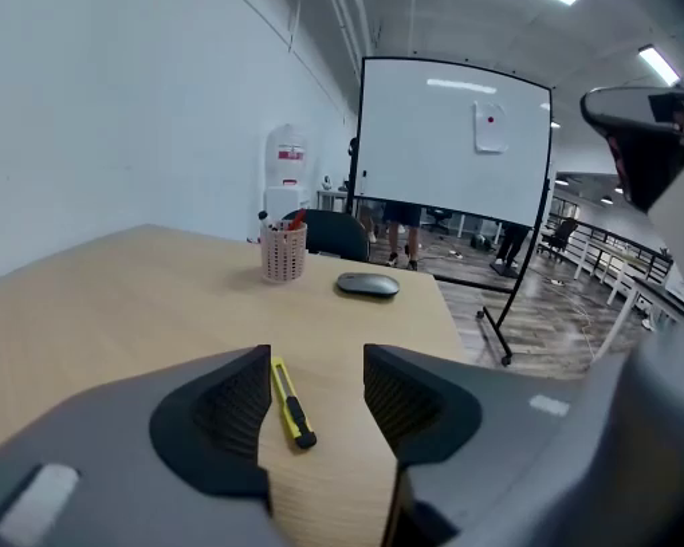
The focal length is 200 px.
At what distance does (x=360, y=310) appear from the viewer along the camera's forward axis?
0.981 ft

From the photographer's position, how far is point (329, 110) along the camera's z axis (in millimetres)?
2171

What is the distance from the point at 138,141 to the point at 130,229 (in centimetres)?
33.0

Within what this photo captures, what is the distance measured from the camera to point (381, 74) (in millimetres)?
814

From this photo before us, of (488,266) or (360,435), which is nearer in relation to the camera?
(360,435)

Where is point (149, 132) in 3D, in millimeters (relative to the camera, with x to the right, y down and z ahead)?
(-694, -514, 434)

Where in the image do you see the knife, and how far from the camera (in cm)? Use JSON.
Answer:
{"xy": [291, 401], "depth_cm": 14.8}

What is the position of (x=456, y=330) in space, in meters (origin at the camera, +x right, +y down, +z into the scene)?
(0.166, 0.083, 0.277)

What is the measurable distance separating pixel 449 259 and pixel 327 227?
2607mm

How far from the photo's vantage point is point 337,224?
0.828m

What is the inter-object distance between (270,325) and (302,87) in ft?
7.029

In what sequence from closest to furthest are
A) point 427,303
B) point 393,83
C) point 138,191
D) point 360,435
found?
point 360,435 → point 427,303 → point 138,191 → point 393,83

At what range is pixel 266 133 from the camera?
1.139 m

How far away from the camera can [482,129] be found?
0.828 meters

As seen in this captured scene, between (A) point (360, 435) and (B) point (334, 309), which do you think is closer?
(A) point (360, 435)

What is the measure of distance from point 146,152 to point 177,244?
1.530 feet

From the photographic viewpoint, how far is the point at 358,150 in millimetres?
1027

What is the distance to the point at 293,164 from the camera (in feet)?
4.095
